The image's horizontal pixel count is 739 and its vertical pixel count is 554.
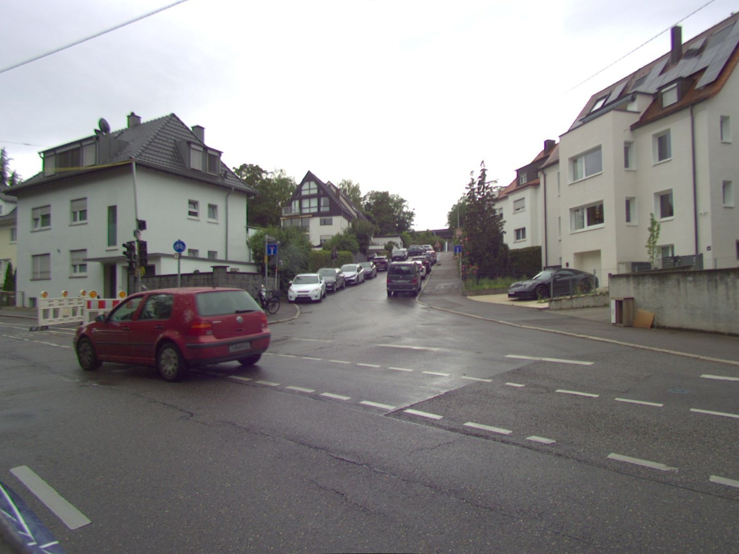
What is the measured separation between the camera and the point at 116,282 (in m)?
23.7

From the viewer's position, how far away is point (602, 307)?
1786 centimetres

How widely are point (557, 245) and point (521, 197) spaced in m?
14.4

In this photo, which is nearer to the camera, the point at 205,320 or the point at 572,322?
the point at 205,320

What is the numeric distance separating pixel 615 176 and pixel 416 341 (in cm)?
1957

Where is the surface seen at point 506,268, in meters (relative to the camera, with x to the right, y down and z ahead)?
(9.46, -0.55, 31.67)

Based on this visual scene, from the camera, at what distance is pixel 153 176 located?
2549 centimetres

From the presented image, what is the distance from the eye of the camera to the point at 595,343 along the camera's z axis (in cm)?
963

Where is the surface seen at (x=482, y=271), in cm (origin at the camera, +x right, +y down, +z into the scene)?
(758, -33, 3080)

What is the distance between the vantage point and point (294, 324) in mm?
7135

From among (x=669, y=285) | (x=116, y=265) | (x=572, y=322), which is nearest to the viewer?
(x=669, y=285)

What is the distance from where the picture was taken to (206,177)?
28351 mm

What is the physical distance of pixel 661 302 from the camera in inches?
482

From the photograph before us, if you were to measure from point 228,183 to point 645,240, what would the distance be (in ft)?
81.5

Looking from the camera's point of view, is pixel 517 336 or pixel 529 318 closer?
pixel 517 336

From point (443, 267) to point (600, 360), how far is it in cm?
4562

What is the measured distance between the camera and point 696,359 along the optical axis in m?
7.64

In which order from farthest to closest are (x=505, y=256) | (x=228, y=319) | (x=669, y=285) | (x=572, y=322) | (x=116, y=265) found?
(x=505, y=256)
(x=116, y=265)
(x=572, y=322)
(x=669, y=285)
(x=228, y=319)

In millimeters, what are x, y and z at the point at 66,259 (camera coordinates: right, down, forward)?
(-17858, -1009, 27509)

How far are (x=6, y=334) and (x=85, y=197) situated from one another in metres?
14.0

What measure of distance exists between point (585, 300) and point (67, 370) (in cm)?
1685

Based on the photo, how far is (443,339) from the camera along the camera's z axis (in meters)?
11.3

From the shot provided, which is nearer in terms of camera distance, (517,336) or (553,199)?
(517,336)
